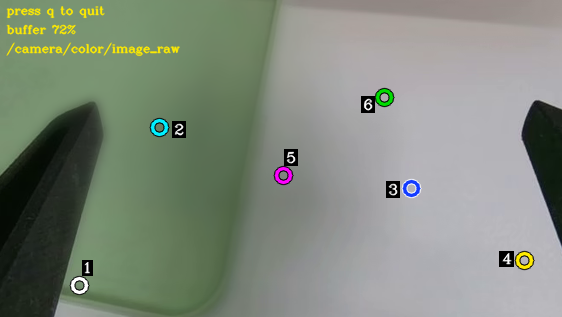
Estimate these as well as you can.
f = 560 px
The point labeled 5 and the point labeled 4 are 154 millimetres apart.
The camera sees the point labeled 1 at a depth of 355 millimetres.
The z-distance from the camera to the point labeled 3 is 352 millimetres.
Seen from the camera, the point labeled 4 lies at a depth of 333 millimetres.
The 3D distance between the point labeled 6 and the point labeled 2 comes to 154 millimetres.
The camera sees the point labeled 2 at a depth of 380 millimetres.
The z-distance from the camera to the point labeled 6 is 372 millimetres.
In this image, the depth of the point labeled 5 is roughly 364 millimetres.
